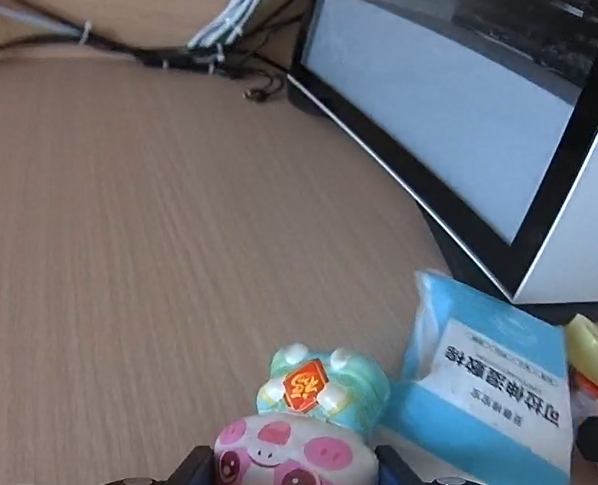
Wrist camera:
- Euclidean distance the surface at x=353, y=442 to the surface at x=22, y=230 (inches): 8
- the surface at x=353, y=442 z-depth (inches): 5
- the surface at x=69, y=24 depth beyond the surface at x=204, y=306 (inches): 10
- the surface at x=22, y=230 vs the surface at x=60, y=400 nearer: surface at x=60, y=400
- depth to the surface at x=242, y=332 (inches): 9
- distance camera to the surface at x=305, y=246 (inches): 12
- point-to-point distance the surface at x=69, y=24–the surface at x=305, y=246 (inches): 15
